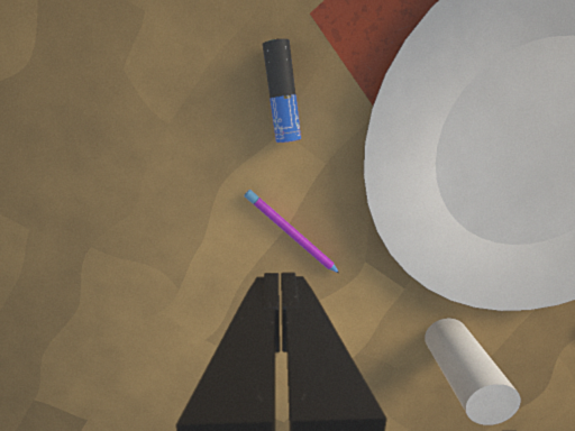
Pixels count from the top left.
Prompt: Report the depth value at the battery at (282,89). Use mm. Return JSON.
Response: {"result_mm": 217}

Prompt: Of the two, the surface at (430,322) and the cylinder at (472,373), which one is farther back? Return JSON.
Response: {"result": "surface at (430,322)"}

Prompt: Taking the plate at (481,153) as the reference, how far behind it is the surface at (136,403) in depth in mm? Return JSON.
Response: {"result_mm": 85}

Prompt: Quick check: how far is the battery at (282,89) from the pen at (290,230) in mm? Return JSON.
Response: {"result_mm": 106}

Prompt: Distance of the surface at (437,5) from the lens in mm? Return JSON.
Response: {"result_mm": 204}

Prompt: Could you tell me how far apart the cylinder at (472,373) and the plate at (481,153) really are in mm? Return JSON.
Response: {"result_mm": 163}

